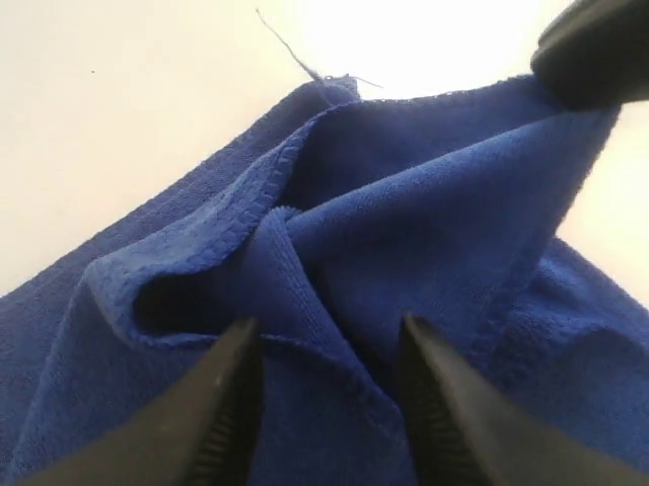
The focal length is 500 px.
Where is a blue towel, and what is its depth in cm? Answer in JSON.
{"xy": [350, 215], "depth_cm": 15.0}
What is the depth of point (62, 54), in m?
0.252
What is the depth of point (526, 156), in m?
0.137
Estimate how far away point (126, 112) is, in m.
0.232
